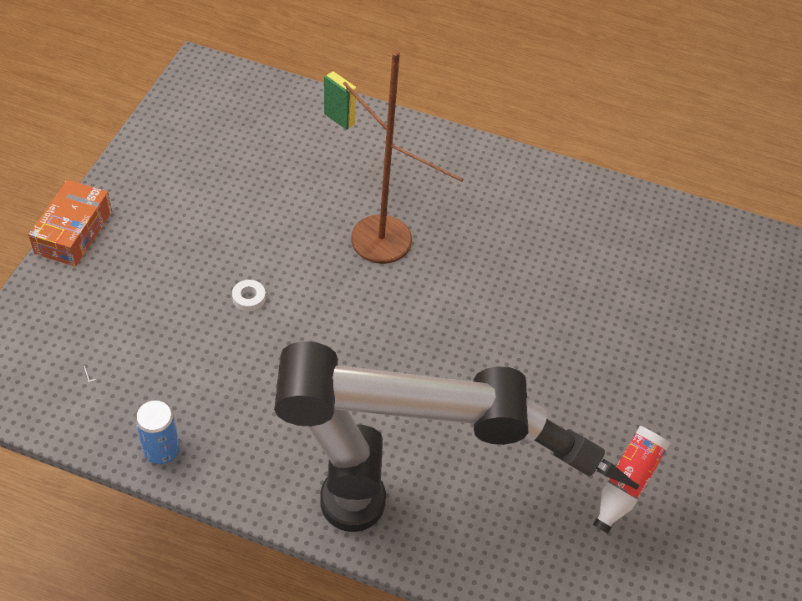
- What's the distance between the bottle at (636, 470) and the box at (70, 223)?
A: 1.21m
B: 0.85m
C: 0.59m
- A
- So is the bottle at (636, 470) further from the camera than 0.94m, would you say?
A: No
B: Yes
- B
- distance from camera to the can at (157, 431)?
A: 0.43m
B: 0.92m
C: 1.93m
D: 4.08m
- C
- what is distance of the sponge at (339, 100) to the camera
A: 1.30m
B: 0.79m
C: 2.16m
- C
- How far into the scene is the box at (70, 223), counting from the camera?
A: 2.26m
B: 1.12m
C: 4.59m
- A
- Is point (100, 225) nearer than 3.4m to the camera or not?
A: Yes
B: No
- A
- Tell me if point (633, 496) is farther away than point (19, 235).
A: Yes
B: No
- B
